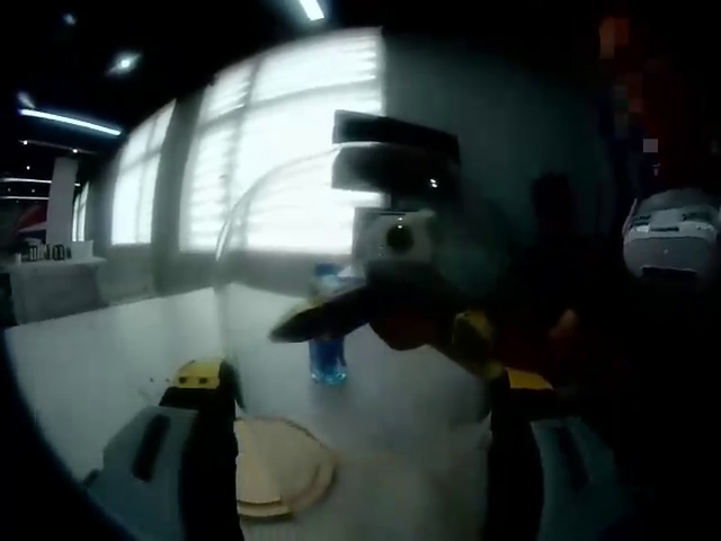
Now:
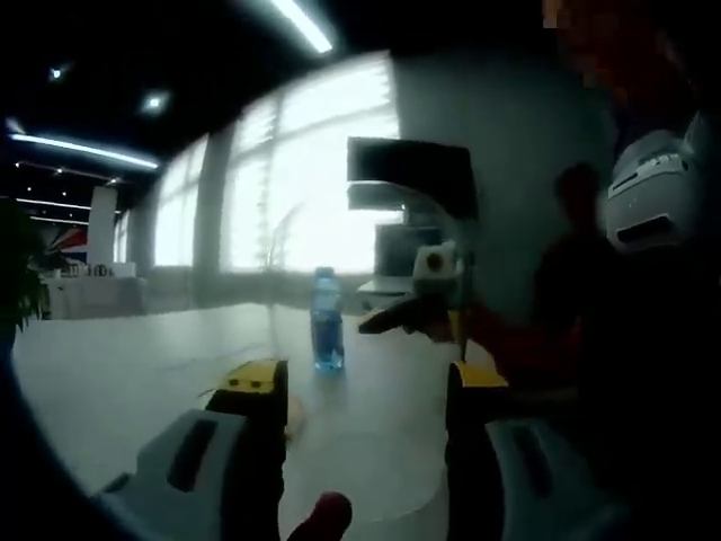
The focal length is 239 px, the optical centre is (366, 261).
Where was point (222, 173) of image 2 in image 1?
[186, 142]
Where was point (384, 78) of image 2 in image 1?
[373, 54]
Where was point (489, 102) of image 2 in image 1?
[481, 92]
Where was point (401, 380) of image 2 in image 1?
[418, 391]
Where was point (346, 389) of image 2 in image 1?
[362, 409]
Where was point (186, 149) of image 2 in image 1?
[151, 115]
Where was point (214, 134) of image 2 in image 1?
[182, 100]
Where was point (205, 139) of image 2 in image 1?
[172, 105]
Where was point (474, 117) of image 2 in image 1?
[465, 105]
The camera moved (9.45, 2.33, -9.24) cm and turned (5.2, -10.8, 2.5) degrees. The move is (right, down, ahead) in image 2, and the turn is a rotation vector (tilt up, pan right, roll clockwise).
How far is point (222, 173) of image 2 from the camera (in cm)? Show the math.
In image 1: (186, 142)
Lens distortion: too large to triangulate
Depth by eye ≈ 211.8 cm
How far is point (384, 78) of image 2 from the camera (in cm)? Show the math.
In image 1: (373, 54)
Lens distortion: too large to triangulate
Depth by eye ≈ 146.3 cm
